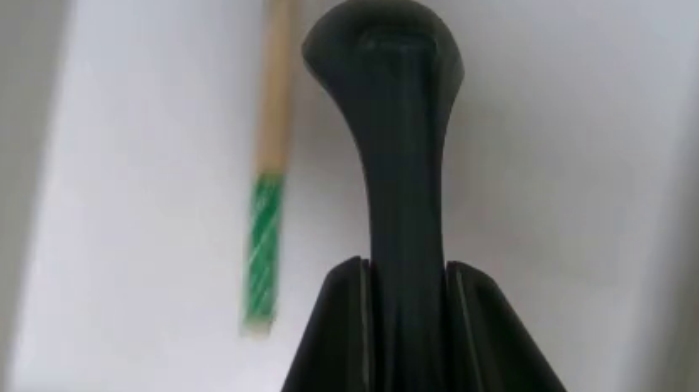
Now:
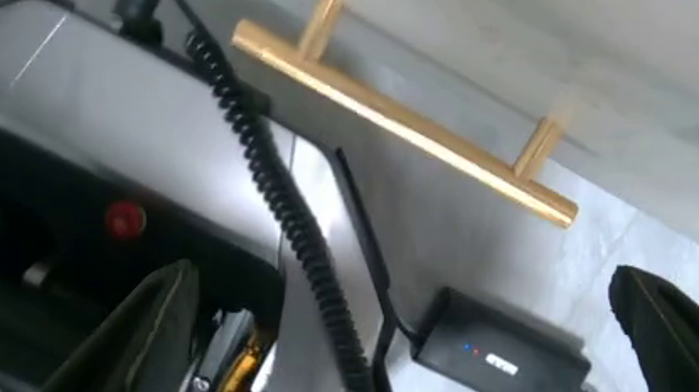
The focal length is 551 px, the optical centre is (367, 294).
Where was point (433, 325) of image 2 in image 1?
out of view
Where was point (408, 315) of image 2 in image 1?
out of view
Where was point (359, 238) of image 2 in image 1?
out of view
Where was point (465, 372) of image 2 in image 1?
out of view
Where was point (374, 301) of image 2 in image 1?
out of view
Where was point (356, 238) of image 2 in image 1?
out of view
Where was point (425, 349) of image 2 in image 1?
out of view
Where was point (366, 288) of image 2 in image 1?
out of view
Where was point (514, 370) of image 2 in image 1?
out of view
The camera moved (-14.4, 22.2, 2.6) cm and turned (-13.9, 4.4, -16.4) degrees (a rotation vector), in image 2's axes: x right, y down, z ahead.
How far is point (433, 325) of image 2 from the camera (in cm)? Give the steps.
Match in image 1: out of view, so can't triangulate
Estimated depth ≈ 65.9 cm
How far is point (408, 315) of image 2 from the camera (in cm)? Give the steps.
Match in image 1: out of view, so can't triangulate
Estimated depth ≈ 69.8 cm
